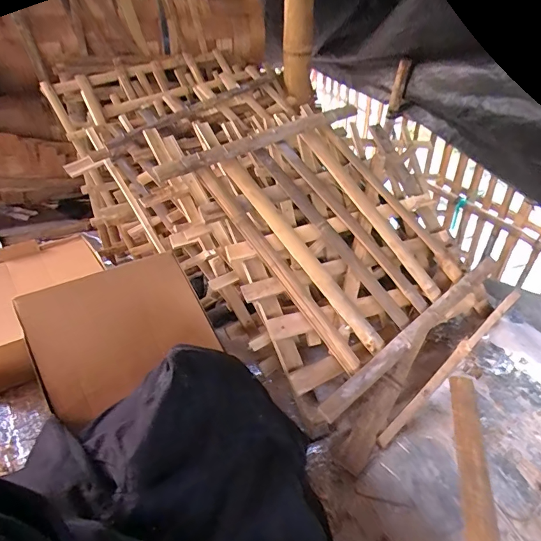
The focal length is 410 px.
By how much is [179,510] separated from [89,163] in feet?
2.364

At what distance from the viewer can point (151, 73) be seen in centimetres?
107.6

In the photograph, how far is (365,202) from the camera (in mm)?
868

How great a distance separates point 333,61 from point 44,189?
171.0 centimetres

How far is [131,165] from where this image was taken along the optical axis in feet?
2.901

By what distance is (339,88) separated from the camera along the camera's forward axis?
94.32 inches

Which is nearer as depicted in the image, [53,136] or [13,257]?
[13,257]

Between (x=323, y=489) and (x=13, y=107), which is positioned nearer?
(x=323, y=489)

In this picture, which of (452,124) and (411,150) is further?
(452,124)

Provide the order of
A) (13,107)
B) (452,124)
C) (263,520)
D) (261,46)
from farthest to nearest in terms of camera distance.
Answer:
(452,124) → (261,46) → (13,107) → (263,520)

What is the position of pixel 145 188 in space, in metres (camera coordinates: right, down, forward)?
(-0.274, -0.180, 0.903)

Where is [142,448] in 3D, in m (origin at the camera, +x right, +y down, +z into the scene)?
(-0.132, 0.184, 0.424)

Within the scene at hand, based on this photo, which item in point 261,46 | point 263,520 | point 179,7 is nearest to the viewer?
point 263,520

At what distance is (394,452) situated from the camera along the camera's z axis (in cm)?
64.4

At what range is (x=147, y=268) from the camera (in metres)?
0.689

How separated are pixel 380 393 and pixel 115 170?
71.1cm

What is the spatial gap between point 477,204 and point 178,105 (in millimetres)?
1266

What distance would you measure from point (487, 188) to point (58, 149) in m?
1.524

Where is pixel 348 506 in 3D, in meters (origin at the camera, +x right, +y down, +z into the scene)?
(0.112, 0.341, 0.592)

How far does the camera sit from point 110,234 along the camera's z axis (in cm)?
103.3

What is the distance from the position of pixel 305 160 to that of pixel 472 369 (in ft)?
1.801

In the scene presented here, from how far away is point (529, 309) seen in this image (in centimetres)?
101.8

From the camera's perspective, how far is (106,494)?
16.26 inches
